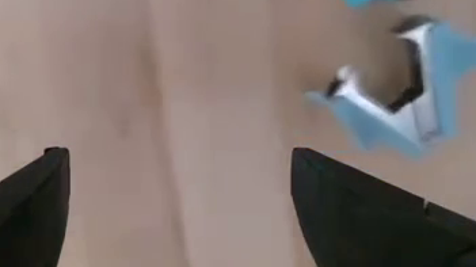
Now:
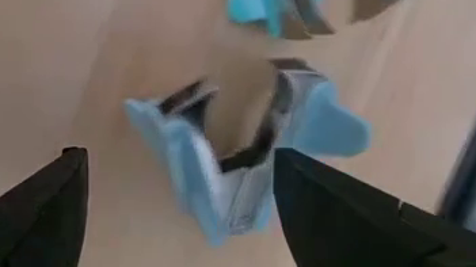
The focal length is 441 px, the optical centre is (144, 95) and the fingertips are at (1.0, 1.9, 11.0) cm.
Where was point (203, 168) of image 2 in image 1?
[375, 116]
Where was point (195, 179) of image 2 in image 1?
[371, 126]
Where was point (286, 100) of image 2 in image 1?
[417, 47]
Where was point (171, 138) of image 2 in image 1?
[339, 110]
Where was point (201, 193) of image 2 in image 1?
[384, 135]
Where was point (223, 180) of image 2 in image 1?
[397, 117]
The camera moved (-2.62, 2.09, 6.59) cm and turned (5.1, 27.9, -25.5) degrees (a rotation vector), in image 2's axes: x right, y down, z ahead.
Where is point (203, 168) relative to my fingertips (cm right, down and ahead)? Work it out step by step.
Same point in image 1: (375, 116)
Lens distortion: small
With the camera's turn undone = (375, 116) rotated by (-5.1, -27.9, 25.5) degrees = (114, 195)
Disparity in x = 114 − 203 = -89 px
Pixels from centre = 114 − 144 = -30 px
Depth = (focal length × move right − pixels from centre × move ahead) ÷ disparity = (441 × (-2.62) − (-30) × 6.59) ÷ (-89) = (-1155.42 − (-197.7)) ÷ (-89) = -957.72 ÷ (-89) = 10.8 cm
Right of the camera = (x − centre x) × depth ÷ focal length = (203 − 144) × 10.8 ÷ 441 = 1.4 cm
Down from the camera = (y − centre y) × depth ÷ focal length = (168 − 95) × 10.8 ÷ 441 = 1.8 cm
Offset = (right, down, depth) − fingertips = (1.4, 1.8, 10.8) − (1.0, 1.9, 11.0) = (0.4, -0.1, -0.2) cm
Would closing now pinch that exact spot? yes
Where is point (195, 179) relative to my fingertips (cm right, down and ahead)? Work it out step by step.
Same point in image 1: (371, 126)
Lens distortion: small
With the camera's turn undone = (371, 126) rotated by (-5.1, -27.9, 25.5) degrees = (107, 202)
Disparity in x = 107 − 195 = -88 px
Pixels from centre = 107 − 144 = -37 px
Depth = (focal length × move right − pixels from centre × move ahead) ÷ disparity = (441 × (-2.62) − (-37) × 6.59) ÷ (-88) = (-1155.42 − (-243.83)) ÷ (-88) = -911.59 ÷ (-88) = 10.4 cm
Right of the camera = (x − centre x) × depth ÷ focal length = (195 − 144) × 10.4 ÷ 441 = 1.2 cm
Down from the camera = (y − centre y) × depth ÷ focal length = (179 − 95) × 10.4 ÷ 441 = 2.0 cm
Offset = (right, down, depth) − fingertips = (1.2, 2.0, 10.4) − (1.0, 1.9, 11.0) = (0.2, 0.1, -0.6) cm
Would closing now pinch that exact spot? yes
